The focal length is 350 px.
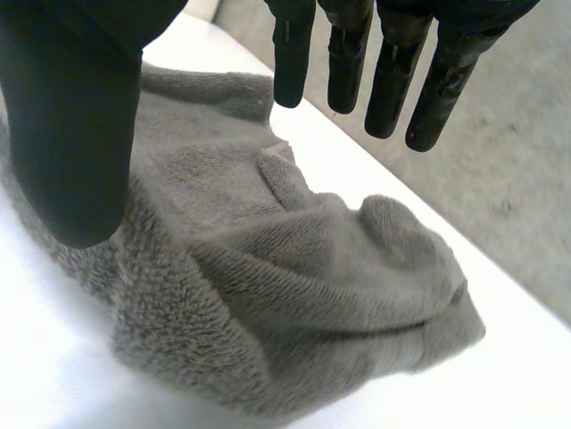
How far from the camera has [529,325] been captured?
45.4 cm

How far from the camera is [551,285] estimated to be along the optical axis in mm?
502

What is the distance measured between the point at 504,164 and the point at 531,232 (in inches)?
4.25

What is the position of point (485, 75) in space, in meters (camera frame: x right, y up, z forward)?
(0.306, 0.205, 0.524)

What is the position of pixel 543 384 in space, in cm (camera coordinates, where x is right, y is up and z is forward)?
(28.4, -18.8, 37.8)

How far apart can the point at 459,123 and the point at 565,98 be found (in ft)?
0.437

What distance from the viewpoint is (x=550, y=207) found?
0.493m

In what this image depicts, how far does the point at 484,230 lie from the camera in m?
0.550

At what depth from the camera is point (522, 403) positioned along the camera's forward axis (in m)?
0.342

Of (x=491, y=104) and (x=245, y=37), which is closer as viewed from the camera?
(x=491, y=104)

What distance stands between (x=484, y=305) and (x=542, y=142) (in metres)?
0.247

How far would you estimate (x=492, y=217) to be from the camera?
54.0cm

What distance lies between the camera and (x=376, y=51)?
24.61 inches

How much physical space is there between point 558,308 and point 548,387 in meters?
0.171

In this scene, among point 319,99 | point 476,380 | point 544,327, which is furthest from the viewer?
point 319,99

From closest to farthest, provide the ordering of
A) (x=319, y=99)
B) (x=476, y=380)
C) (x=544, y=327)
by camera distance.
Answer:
(x=476, y=380) < (x=544, y=327) < (x=319, y=99)

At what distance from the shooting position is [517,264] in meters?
0.526

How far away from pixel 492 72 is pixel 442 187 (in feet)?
0.602

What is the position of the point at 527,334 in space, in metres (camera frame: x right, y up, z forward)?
(0.308, -0.154, 0.436)

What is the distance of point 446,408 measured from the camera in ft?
0.965

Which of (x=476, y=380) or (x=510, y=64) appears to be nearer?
(x=476, y=380)

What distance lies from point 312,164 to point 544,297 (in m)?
0.390
